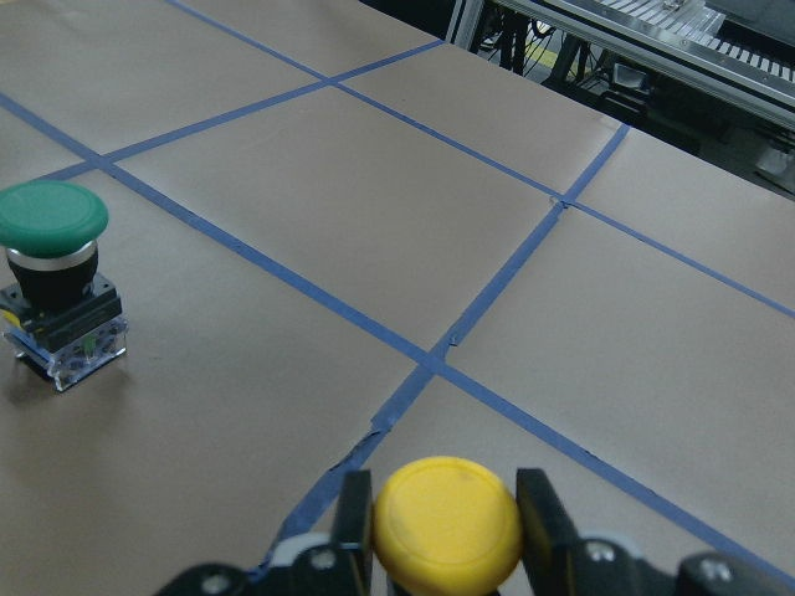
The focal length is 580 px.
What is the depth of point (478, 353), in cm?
30.9
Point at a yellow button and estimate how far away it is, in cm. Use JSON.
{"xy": [445, 515], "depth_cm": 13.9}
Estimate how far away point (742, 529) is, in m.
0.266
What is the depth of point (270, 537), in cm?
21.1
